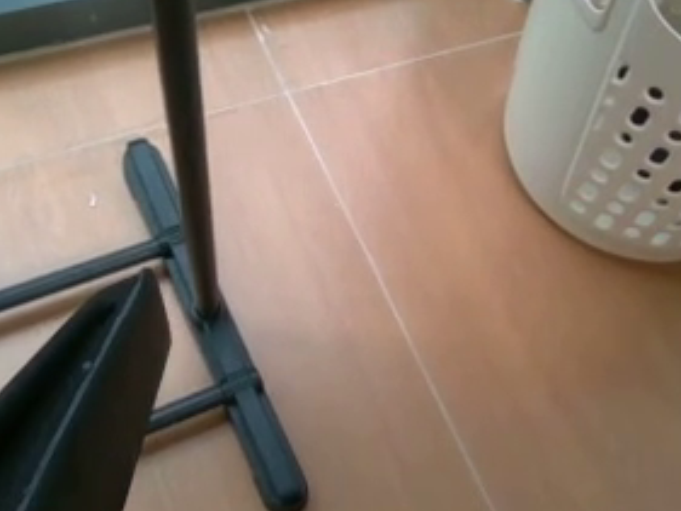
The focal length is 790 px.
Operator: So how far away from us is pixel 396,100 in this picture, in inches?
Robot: approx. 40.1 inches
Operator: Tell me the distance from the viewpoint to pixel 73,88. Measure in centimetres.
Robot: approx. 95.3 centimetres
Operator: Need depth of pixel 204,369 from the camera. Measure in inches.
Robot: approx. 31.8 inches
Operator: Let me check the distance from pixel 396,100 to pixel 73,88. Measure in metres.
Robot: approx. 0.380 metres
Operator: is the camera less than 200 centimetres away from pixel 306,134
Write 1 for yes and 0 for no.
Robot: 1
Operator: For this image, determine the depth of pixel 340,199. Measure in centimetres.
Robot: approx. 93.5 centimetres
